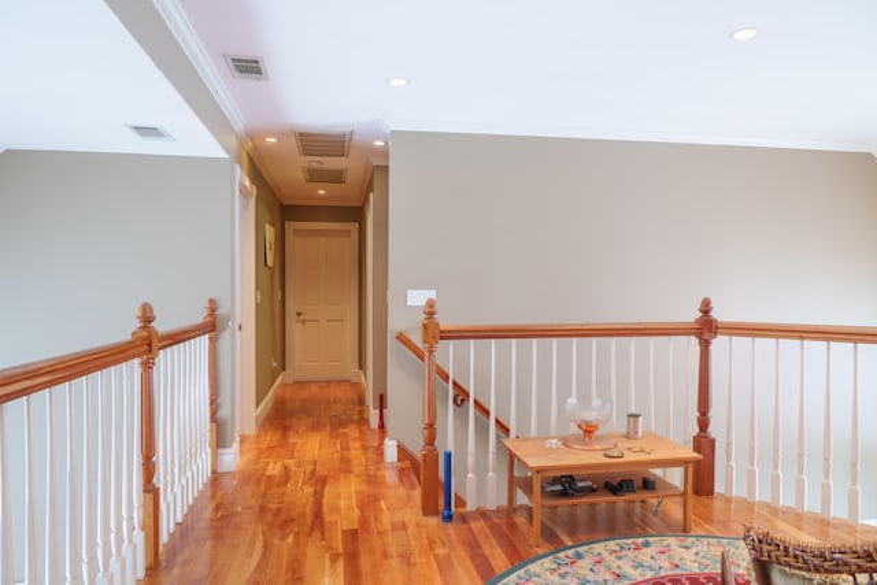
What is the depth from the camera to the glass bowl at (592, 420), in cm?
253.1
